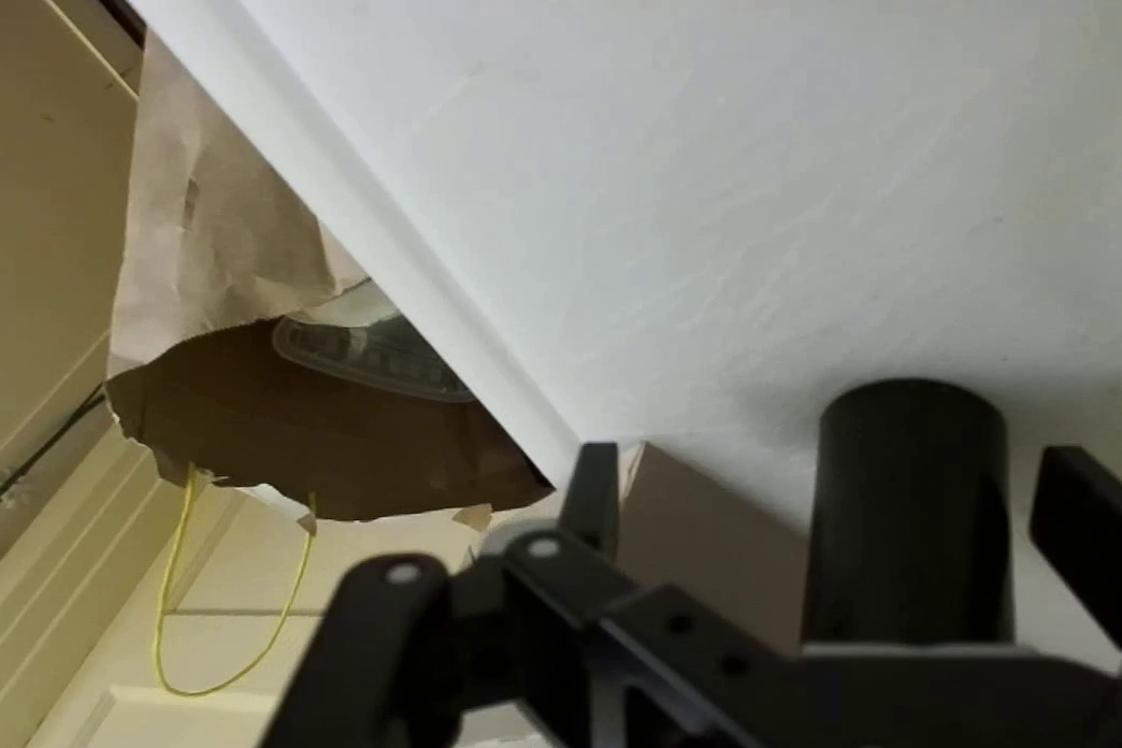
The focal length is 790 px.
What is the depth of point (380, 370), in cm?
52.5
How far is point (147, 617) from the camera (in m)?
1.059
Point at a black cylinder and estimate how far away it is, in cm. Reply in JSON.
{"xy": [910, 587], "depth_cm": 13.8}
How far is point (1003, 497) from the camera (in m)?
0.157
